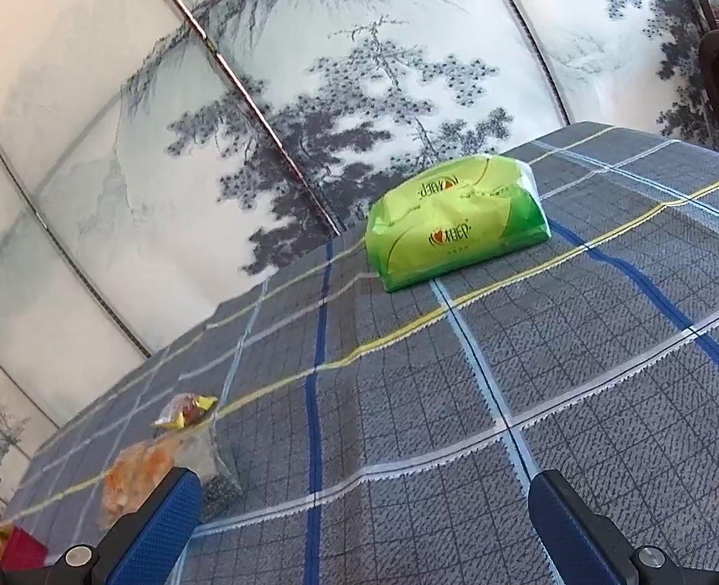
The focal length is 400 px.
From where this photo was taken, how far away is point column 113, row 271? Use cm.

It's 69.5 cm away.

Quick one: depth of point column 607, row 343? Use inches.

It's roughly 6.4 in from the lens.

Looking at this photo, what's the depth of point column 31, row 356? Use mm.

Approximately 770 mm.

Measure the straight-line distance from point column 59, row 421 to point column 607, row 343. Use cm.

I'd say 126.7 cm.

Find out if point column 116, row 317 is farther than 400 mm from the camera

Yes.

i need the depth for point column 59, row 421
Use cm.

Point column 59, row 421 sits about 86.9 cm away.

